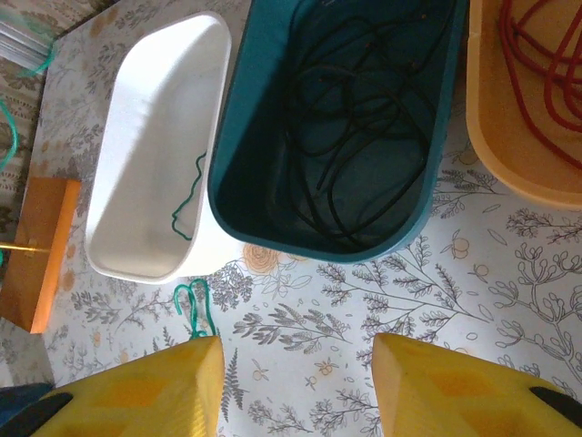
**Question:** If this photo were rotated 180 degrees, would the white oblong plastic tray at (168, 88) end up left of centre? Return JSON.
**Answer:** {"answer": "no"}

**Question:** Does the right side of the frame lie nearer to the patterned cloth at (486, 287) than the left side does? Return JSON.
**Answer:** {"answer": "yes"}

